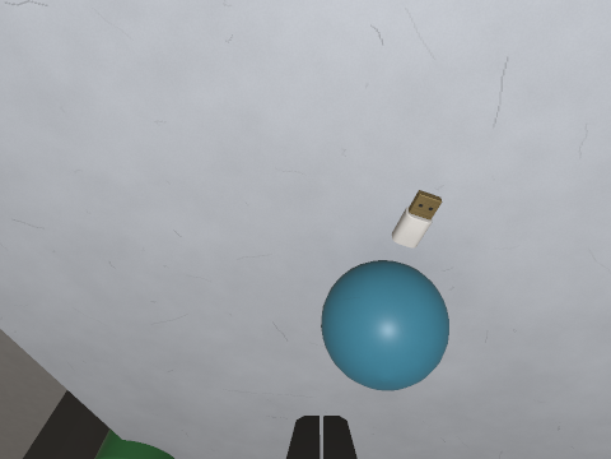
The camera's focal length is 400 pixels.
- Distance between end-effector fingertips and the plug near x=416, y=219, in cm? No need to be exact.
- 12 cm.
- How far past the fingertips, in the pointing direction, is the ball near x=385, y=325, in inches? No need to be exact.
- 3 in.
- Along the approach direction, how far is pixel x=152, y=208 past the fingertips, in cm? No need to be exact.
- 13 cm.
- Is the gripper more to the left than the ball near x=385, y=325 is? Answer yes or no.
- Yes.
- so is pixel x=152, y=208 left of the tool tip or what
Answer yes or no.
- Yes.
